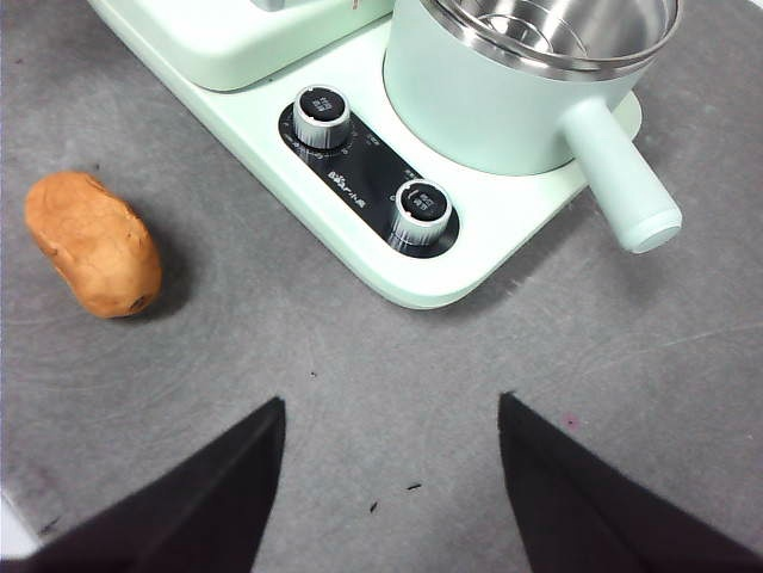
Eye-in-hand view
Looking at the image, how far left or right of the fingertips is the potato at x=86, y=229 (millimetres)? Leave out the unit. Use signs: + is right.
-163
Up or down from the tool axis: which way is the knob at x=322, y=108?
up
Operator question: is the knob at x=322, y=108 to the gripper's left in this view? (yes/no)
Yes.
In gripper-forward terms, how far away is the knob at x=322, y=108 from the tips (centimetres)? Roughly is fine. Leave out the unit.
23
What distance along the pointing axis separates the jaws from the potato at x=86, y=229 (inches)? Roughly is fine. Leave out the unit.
7
